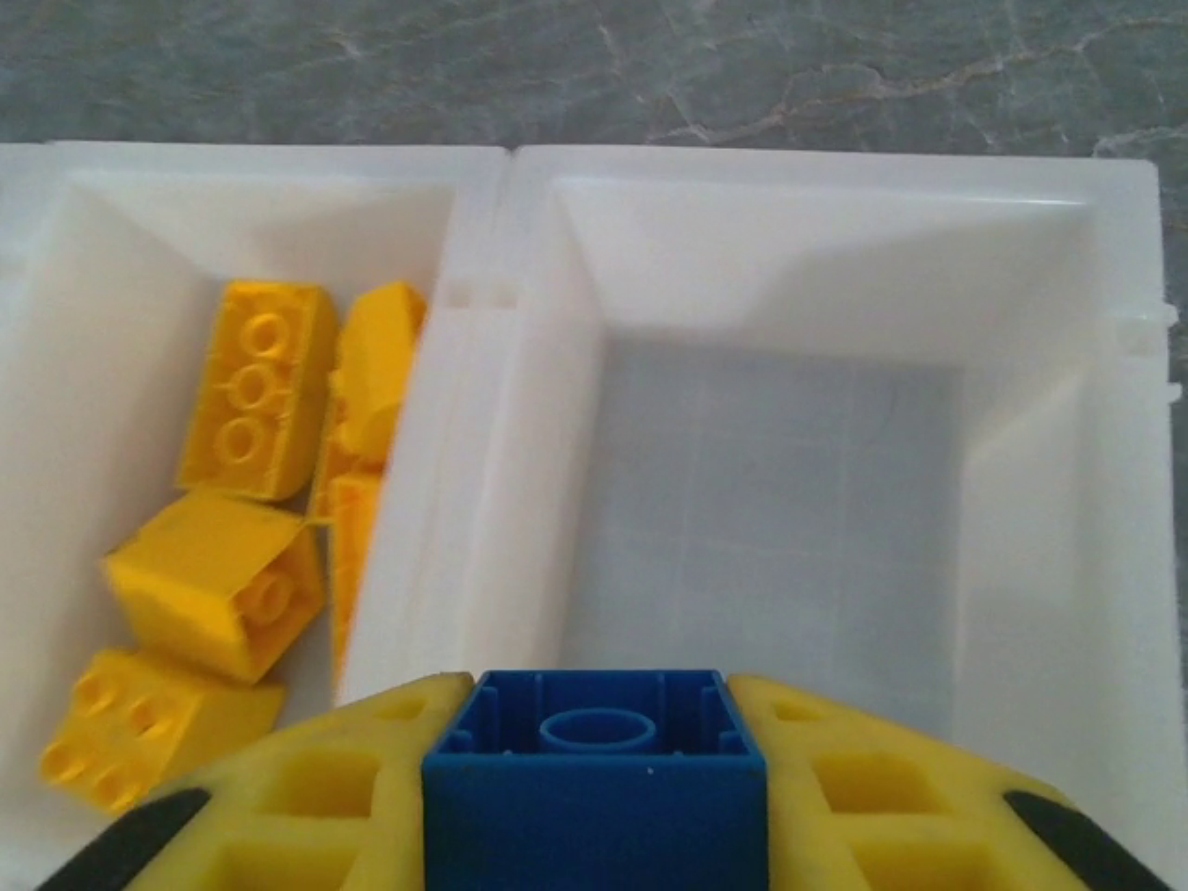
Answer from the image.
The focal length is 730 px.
Quick check: width of one of the yellow-orange plastic bricks? Answer in a sentence.
I'd put it at 4.9 centimetres.
What's the depth to the yellow-orange plastic bricks? Answer in a sentence.
It's about 19.4 centimetres away.
